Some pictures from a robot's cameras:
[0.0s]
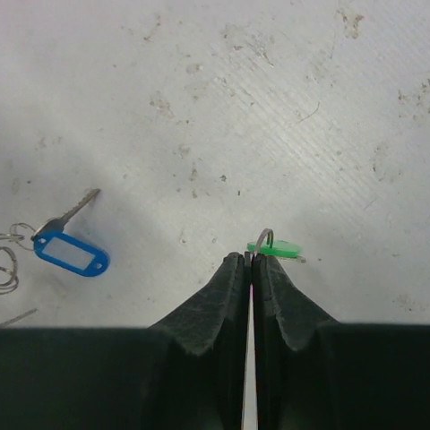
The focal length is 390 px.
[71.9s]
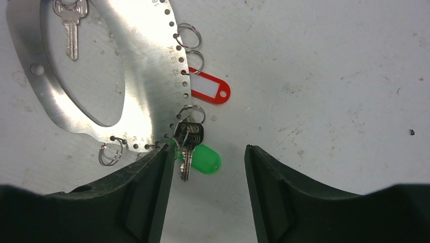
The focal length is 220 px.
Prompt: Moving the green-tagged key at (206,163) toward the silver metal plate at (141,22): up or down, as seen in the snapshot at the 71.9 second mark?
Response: up

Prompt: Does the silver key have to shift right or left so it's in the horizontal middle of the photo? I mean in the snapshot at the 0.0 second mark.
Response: right

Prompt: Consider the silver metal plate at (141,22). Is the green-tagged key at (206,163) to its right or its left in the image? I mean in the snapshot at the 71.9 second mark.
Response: right

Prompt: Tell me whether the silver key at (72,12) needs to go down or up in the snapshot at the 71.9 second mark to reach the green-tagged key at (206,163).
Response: down

